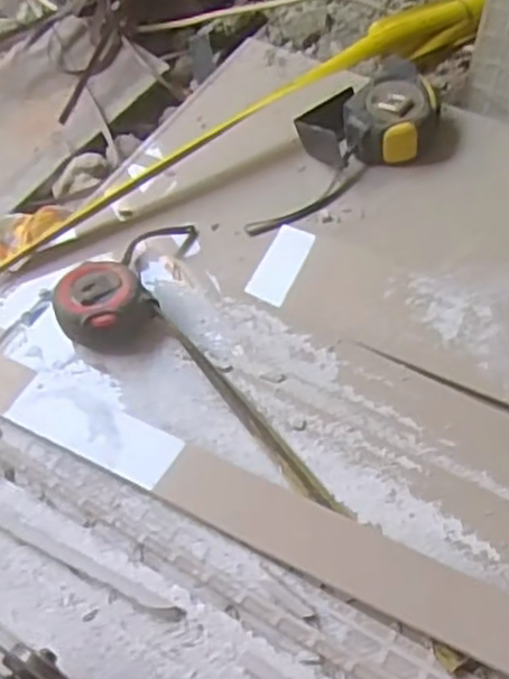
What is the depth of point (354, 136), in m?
0.66
